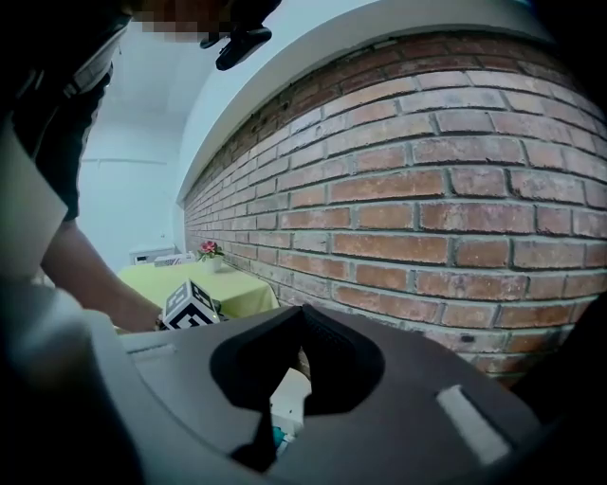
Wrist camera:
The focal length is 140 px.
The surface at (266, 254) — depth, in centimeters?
around 49.0 centimeters
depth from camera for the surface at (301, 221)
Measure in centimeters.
around 38.3 centimeters
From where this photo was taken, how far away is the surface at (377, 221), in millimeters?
around 260 millimeters
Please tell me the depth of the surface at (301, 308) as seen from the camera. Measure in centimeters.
around 10.3 centimeters
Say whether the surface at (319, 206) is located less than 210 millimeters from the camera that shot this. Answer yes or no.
no
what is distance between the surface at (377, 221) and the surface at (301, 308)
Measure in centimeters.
around 23.1 centimeters
